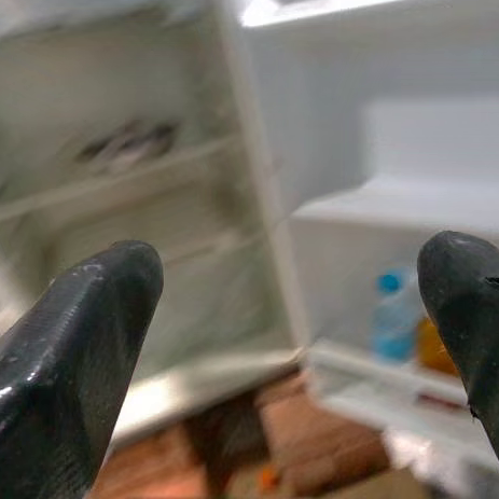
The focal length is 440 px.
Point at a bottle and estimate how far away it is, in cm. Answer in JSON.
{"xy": [398, 315], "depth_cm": 54.0}
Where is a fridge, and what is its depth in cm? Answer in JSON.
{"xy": [357, 119], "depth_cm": 47.7}
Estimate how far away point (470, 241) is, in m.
0.094
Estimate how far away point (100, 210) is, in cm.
88.4
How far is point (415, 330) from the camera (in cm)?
53.8
